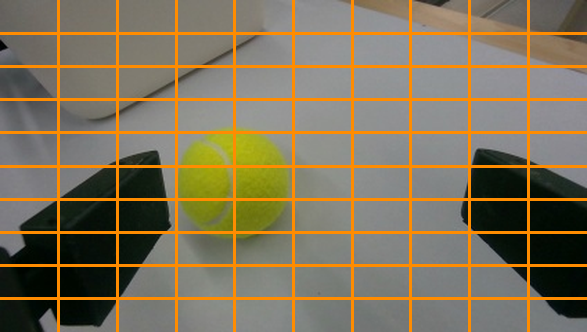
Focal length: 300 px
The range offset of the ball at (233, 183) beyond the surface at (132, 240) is 8.1 centimeters.
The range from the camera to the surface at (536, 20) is 157.5 centimeters.
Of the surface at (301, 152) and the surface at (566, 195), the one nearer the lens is the surface at (566, 195).
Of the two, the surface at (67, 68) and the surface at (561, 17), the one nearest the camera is the surface at (67, 68).
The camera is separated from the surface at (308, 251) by 18.3 centimeters.
